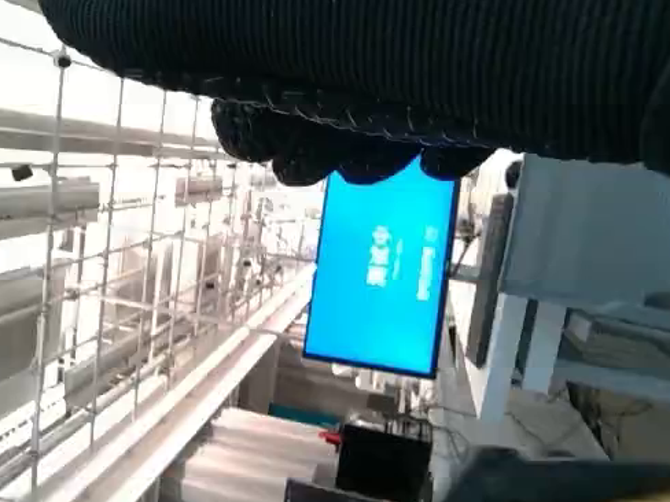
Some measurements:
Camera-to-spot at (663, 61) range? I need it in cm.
5.4cm
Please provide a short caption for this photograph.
Sideways view of a cluttered indoor workspace
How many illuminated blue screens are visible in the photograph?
There is one illuminated blue screen.
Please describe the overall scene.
The photograph shows a bright, cluttered indoor space that appears turned on its side. A black, ribbed, knitted form covers the top of the view, and a bright blue screen with pale writing is visible beneath it. A wire grid stands on the left, while pale furniture and assorted objects occupy the right and lower areas.
